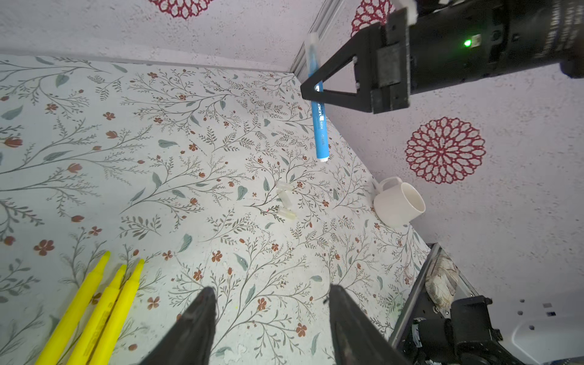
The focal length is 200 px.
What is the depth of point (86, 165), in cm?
29.1
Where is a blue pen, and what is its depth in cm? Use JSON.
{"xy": [319, 126], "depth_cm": 22.7}
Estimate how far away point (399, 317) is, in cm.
41.2
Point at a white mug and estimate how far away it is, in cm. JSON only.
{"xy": [399, 205], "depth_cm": 50.8}
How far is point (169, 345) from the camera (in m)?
0.061
